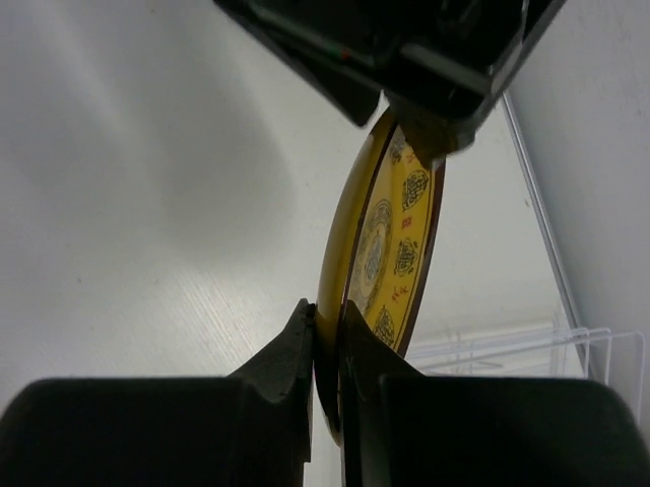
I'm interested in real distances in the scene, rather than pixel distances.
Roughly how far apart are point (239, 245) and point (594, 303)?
22.42 inches

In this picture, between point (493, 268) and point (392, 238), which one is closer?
point (392, 238)

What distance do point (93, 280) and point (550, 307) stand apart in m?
0.611

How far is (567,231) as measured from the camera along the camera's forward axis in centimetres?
60.0

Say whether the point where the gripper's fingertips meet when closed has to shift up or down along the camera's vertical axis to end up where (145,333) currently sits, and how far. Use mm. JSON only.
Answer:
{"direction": "down", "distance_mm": 58}

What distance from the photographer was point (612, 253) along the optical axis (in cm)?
56.3

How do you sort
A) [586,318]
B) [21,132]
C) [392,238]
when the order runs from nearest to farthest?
[392,238]
[21,132]
[586,318]

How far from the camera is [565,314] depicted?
0.627 metres

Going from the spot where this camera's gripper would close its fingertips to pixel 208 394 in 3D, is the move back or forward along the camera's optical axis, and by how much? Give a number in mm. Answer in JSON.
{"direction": "back", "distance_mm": 115}

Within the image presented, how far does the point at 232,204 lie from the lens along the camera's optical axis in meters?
0.394

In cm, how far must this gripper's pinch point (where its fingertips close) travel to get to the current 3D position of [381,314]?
5.4

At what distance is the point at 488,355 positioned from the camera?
1.813 feet

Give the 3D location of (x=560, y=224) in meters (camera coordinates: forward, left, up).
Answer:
(0.600, -0.349, 0.033)

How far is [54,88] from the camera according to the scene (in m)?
0.326

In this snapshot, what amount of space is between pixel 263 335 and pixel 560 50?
488 millimetres

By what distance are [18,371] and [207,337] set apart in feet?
0.506

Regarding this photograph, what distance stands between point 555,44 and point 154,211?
0.500 metres

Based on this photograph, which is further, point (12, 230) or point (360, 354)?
point (12, 230)

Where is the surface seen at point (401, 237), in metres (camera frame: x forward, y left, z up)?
(0.201, -0.036, 0.004)

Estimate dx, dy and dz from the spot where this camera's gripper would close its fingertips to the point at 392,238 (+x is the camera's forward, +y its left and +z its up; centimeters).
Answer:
(4.8, -3.3, 2.7)

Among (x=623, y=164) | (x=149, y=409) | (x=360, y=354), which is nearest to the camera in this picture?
(x=149, y=409)

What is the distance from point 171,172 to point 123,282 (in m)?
0.109

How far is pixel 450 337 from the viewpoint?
52.9 cm

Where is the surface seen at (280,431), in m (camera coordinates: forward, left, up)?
(0.048, 0.006, -0.023)

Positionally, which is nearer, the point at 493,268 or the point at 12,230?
the point at 12,230

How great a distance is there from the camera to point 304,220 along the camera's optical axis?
42.8 cm

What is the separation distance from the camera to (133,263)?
36.1 centimetres
